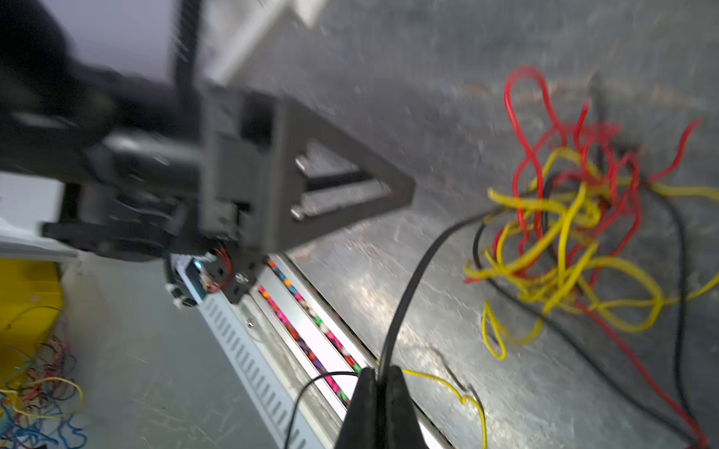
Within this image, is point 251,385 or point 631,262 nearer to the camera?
point 631,262

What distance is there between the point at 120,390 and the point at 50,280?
294 millimetres

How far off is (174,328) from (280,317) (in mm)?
180

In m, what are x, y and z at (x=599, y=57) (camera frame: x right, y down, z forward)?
(0.196, -0.128, 0.213)

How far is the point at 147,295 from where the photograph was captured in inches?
17.28

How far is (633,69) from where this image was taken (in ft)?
0.66

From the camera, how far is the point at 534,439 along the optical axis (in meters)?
0.19

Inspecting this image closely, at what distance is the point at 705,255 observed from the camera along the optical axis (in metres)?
0.17

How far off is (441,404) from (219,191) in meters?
0.23

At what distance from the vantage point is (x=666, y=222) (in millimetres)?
178

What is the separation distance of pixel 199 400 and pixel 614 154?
0.49 m

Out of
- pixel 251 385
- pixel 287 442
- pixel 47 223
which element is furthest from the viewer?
pixel 251 385

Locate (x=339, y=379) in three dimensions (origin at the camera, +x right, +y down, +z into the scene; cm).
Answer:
(-1.8, 14.3, 27.6)

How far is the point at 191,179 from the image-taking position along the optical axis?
0.489ft

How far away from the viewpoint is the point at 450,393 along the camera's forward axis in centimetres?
22.5

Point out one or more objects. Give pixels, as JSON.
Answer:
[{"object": "black strand", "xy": [410, 290]}]

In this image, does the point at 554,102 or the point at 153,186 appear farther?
the point at 554,102

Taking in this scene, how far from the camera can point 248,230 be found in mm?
131
